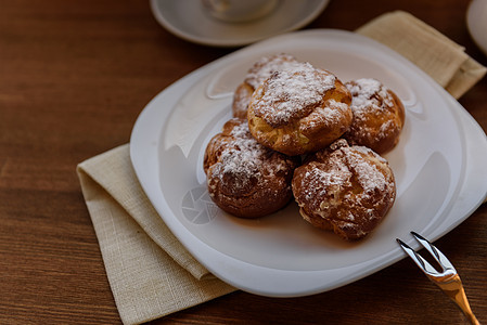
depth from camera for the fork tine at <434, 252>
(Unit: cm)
42.4 cm
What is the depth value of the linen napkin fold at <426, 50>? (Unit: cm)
56.3 cm
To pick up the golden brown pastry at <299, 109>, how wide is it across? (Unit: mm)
61 mm
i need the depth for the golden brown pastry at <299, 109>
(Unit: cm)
45.0 cm
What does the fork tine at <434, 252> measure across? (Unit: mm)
5 mm
